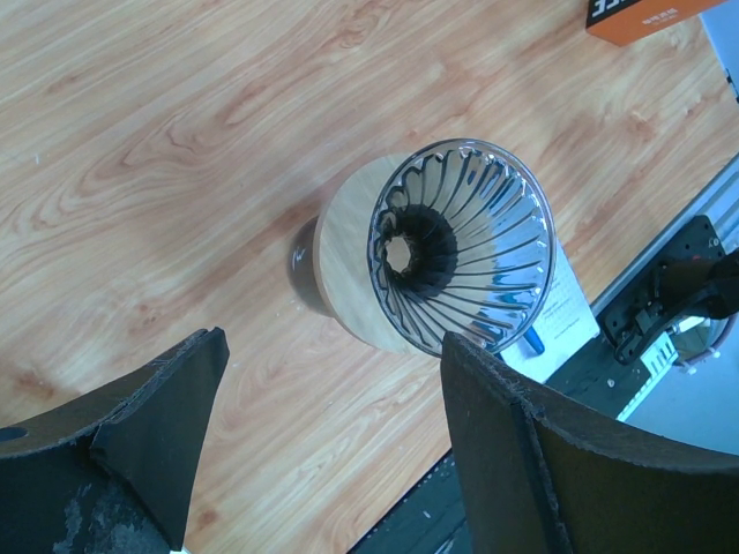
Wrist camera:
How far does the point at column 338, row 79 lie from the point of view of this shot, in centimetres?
approx. 43.0 centimetres
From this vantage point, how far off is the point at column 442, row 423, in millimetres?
approx. 479 millimetres
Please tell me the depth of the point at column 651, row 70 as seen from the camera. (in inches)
approx. 23.0 inches
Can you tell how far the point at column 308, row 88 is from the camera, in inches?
approx. 16.5 inches
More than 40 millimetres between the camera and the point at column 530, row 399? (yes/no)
yes
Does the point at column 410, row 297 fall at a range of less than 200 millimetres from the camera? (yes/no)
no
